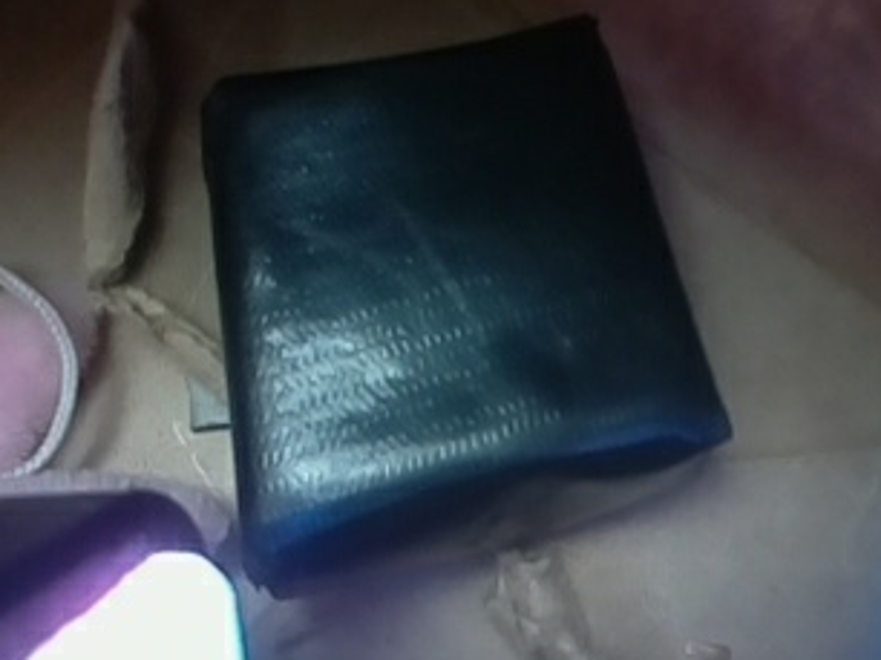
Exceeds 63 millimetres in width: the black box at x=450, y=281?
No
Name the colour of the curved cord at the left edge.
The curved cord is whitish grey.
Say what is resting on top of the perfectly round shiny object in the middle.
It isn't round; it's roughly rectangular.
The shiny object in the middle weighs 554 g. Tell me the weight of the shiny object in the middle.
554 g
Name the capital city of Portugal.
The capital of Portugal is Lisbon.
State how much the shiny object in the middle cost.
Can't tell its price from a photo.
